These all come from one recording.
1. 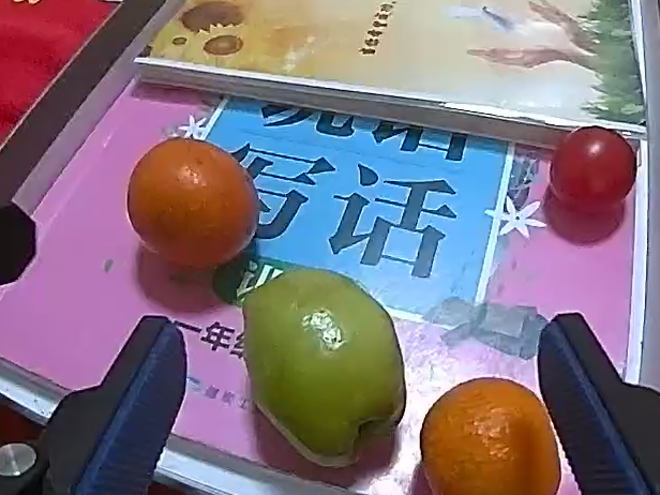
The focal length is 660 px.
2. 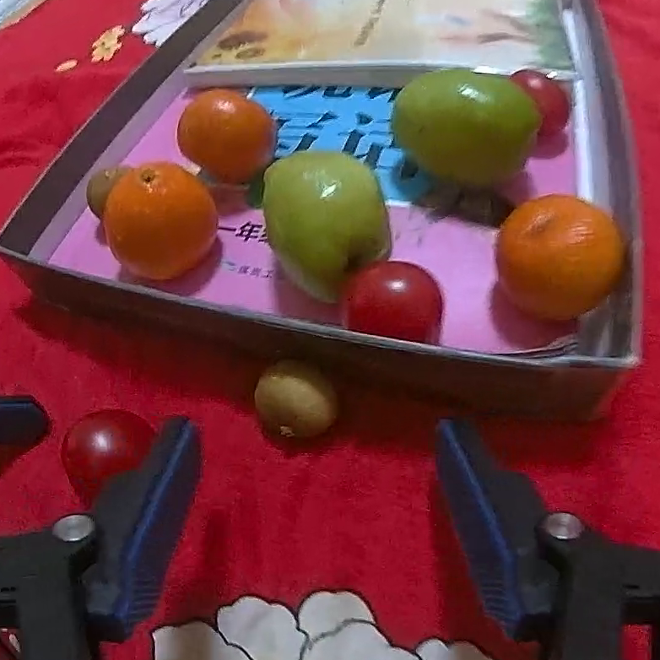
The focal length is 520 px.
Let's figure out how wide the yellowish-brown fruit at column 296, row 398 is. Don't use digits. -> twenty-three millimetres
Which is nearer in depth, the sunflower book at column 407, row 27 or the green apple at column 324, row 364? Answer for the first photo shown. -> the green apple
